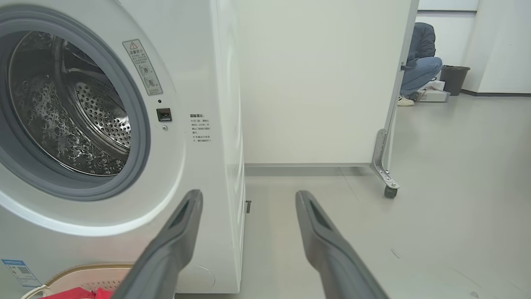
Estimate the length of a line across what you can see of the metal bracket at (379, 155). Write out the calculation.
Real span ≈ 18.4 cm
Endpoints: (376, 138), (387, 186)
Span in pixels = √((387 - 376)² + (186 - 138)²) = 49 px
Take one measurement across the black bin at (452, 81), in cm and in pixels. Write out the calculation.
Real span ≈ 24.1 cm
Endpoints: (450, 92), (456, 66)
Span in pixels = √((456 - 450)² + (92 - 66)²) = 27 px
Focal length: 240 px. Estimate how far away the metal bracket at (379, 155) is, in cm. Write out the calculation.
Distance from the camera = focal length · real span / span in pixels = 240 · 18.4 / 49 = 90.1 cm
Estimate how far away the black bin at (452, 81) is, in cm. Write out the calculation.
Distance from the camera = focal length · real span / span in pixels = 240 · 24.1 / 27 = 214.2 cm
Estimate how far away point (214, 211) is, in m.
0.397
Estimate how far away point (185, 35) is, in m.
0.275
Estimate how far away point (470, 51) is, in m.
2.225
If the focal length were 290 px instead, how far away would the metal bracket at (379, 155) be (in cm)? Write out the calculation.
Distance from the camera = focal length · real span / span in pixels = 290 · 18.4 / 49 = 108.9 cm
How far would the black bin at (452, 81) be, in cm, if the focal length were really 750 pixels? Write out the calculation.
Distance from the camera = focal length · real span / span in pixels = 750 · 24.1 / 27 = 669.4 cm
